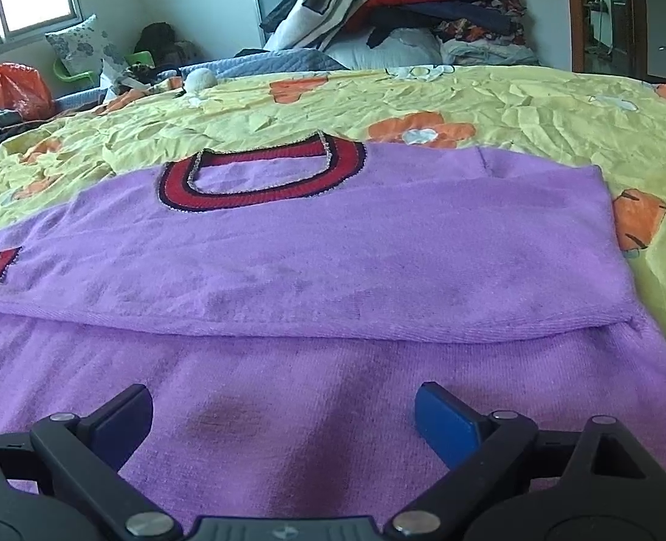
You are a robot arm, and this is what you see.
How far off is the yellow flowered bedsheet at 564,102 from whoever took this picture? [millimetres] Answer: I'd estimate 426 mm.
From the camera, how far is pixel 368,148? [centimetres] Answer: Close to 35.2 cm.
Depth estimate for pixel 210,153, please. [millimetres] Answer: The depth is 405 mm.
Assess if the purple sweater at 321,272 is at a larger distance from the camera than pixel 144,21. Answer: no
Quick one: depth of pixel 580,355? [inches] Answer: Somewhere near 6.1 in.
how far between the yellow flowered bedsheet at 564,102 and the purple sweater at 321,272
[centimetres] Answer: It's about 37.8 cm.
